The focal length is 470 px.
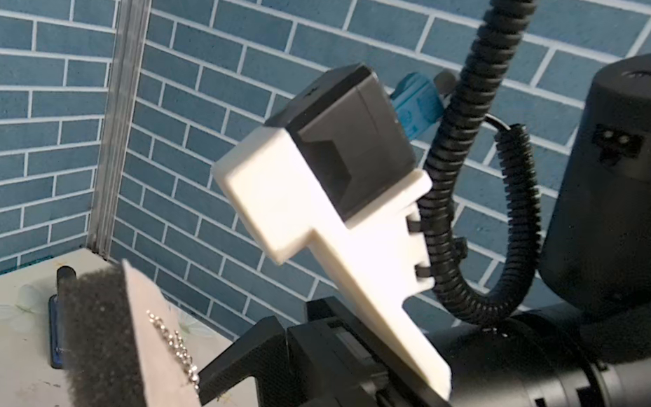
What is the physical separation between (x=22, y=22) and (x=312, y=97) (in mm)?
609

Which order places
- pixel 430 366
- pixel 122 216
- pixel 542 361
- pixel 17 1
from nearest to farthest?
pixel 430 366, pixel 542 361, pixel 17 1, pixel 122 216

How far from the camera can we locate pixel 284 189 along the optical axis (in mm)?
124

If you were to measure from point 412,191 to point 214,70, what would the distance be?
0.64m

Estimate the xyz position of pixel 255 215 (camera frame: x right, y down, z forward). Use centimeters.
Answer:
(-1.8, 0.3, 12.3)

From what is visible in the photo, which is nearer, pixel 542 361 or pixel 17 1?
pixel 542 361

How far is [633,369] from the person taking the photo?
0.570 ft

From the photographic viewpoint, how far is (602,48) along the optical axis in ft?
1.98

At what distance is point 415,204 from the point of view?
151 mm

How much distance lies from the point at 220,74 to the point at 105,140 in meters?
0.23

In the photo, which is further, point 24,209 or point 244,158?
point 24,209

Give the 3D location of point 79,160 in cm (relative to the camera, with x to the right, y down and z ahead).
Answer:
(-40.8, -7.6, 74.0)

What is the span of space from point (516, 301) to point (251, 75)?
59.2 cm

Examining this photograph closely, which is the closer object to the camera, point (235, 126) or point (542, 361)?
point (542, 361)

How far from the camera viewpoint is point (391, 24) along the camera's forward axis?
65.6 cm

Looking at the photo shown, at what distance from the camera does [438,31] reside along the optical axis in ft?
2.11

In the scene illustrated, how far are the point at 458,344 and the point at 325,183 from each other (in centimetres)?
8.6

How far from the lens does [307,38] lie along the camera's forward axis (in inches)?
27.06

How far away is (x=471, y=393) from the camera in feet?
0.54

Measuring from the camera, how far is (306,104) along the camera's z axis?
0.13 metres

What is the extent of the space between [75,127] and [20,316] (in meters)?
0.31

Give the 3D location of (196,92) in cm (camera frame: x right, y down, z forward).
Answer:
(-20.2, -16.0, 74.6)

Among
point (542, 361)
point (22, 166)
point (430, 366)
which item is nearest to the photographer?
point (430, 366)
